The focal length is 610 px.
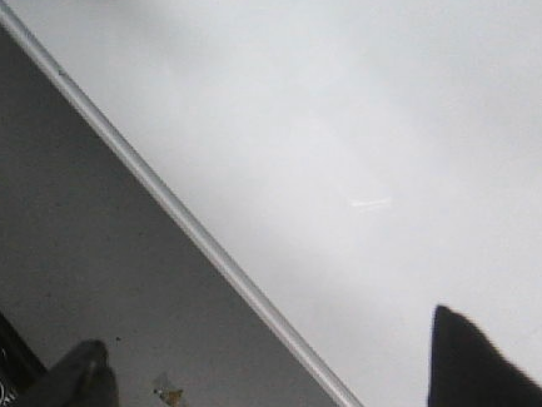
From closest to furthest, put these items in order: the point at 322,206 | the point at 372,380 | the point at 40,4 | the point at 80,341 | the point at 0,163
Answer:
1. the point at 322,206
2. the point at 372,380
3. the point at 40,4
4. the point at 80,341
5. the point at 0,163

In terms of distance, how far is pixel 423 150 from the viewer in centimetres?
34.4

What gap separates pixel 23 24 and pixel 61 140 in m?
0.735

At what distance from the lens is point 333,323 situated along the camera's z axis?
0.427 metres

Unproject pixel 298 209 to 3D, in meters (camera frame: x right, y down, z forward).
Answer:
(0.018, 0.004, 0.407)

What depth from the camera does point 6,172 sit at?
1.156 metres

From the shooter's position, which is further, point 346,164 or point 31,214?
point 31,214

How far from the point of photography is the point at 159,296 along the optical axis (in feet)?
3.716

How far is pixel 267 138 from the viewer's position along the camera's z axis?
39.9 centimetres

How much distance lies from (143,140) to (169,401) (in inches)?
29.04

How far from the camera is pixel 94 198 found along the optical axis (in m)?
1.167

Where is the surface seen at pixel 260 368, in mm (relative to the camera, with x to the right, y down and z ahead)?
(-18, 303, 1126)

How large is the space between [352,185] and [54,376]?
29.7 centimetres

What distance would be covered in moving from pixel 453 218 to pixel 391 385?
0.137 metres

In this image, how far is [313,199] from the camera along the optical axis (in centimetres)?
39.8

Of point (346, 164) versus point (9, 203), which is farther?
point (9, 203)

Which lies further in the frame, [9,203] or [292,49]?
[9,203]

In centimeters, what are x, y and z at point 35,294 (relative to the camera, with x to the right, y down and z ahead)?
(-41.8, 16.2, 109.3)

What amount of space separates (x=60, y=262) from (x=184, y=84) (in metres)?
0.795

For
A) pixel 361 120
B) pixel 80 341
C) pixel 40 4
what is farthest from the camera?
pixel 80 341

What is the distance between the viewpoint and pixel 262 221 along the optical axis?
1.405 ft

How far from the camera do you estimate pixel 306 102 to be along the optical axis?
1.223 feet

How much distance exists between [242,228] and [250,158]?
5.6 cm
